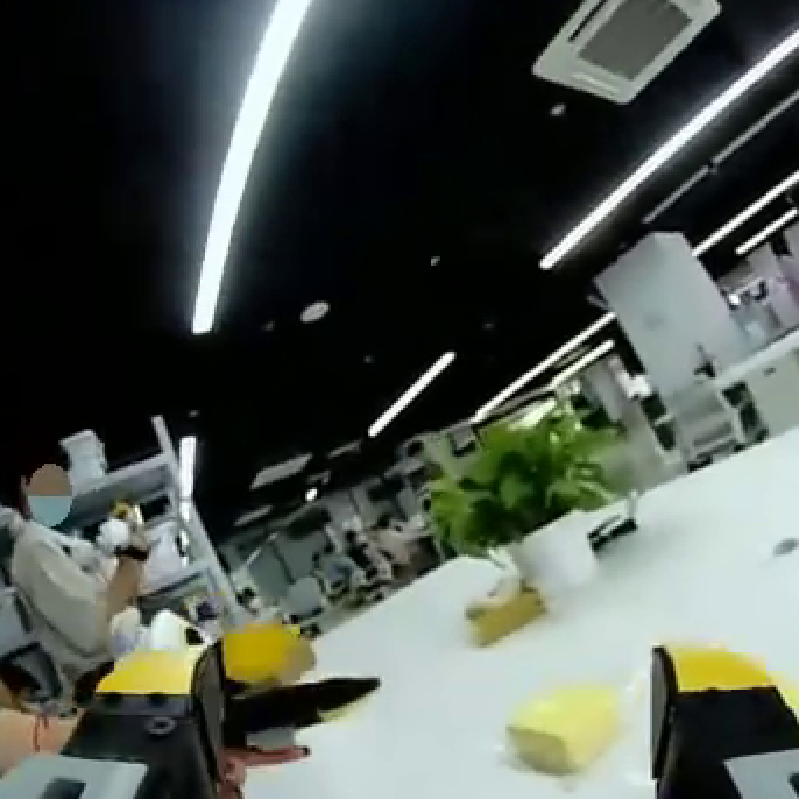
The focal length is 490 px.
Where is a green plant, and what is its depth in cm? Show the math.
Location: (536, 471)
Edges: (432, 514), (614, 436)
Apparent span = √((614 − 432)² + (514 − 436)²) = 198 px
Actual span ≈ 36.8 cm
Depth = focal length × actual span / apparent span = 490 × 36.8 / 198 = 91.1 cm
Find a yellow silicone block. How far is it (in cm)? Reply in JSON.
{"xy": [562, 727], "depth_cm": 34.4}
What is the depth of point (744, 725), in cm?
6.3
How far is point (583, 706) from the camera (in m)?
0.363
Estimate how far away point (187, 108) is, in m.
1.494
